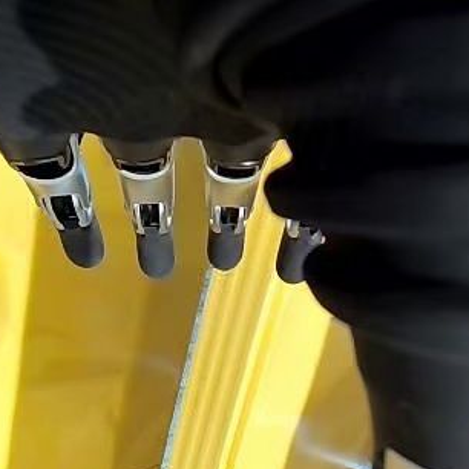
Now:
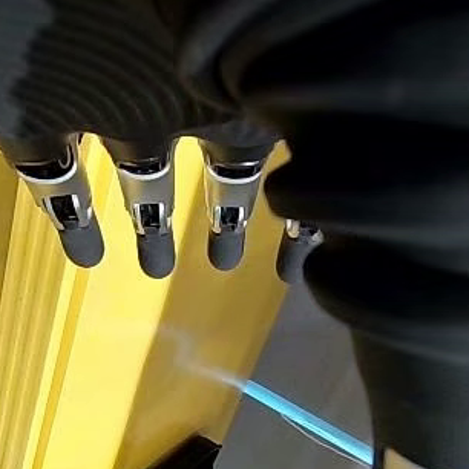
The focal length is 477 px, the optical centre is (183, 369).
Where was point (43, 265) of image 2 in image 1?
[228, 353]
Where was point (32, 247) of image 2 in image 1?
[218, 340]
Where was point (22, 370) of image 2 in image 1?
[202, 443]
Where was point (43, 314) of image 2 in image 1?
[227, 393]
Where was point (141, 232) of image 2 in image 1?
on the gripper
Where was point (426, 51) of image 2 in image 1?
on the gripper
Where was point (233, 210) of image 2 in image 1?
on the gripper
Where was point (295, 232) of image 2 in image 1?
on the gripper
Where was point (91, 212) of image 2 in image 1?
on the gripper
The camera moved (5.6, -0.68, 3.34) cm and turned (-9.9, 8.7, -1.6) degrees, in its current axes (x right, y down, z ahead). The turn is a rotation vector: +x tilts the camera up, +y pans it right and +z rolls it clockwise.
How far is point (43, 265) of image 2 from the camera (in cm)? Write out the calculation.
Match in image 1: (228, 353)
Lens distortion: small
With the camera's turn undone = (228, 353) rotated by (9.9, -8.7, 1.6) degrees = (157, 269)
Disparity in x = 157 - 43 = 114 px
Pixels from centre = 157 - 183 = -26 px
Depth = (focal length · move right - pixels from centre · move ahead) / disparity = (477 · 5.6 - (-26) · 3.34) / 114 = (2671.2 - (-86.84)) / 114 = 2758.04 / 114 = 24.2 cm
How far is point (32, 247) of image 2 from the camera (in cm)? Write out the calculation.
Match in image 1: (218, 340)
Lens distortion: small
With the camera's turn undone = (218, 340) rotated by (9.9, -8.7, 1.6) degrees = (147, 255)
Disparity in x = 147 - 32 = 115 px
Pixels from centre = 147 - 183 = -36 px
Depth = (focal length · move right - pixels from centre · move ahead) / disparity = (477 · 5.6 - (-36) · 3.34) / 115 = (2671.2 - (-120.24)) / 115 = 2791.44 / 115 = 24.3 cm
